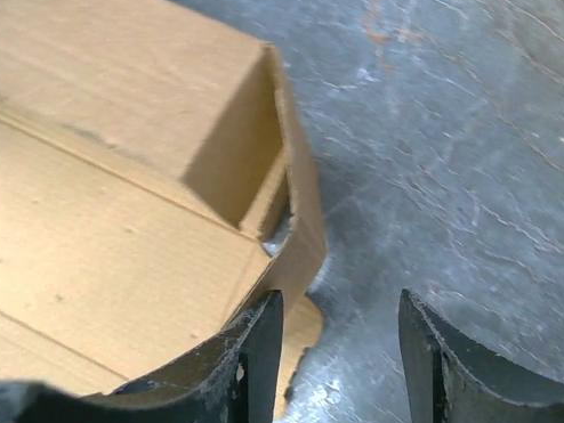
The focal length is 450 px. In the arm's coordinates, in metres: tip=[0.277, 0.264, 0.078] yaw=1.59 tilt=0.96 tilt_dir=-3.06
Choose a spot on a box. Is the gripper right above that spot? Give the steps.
Box: at (146, 151)
Where the gripper would land: (351, 295)
Offset right in the picture: about -0.051 m
Offset up in the picture: about 0.044 m
Picture right, in the arm's axes = (cos(yaw), sin(yaw)) = (cos(1.59), sin(1.59)) = (-0.019, 1.000)
Picture up, in the arm's axes = (-sin(yaw), cos(yaw)) = (-1.000, -0.019)
Move = offset right * picture right + offset up * picture up = -0.051 * (-0.019, 1.000) + 0.044 * (-1.000, -0.019) = (-0.043, -0.052) m
New position = tip + move = (0.277, 0.264) + (-0.043, -0.052) = (0.234, 0.212) m
Length of the move = sqrt((-0.043)^2 + (-0.052)^2) = 0.067 m
Lined up (within 0.02 m)? 0.067 >= 0.02, so no
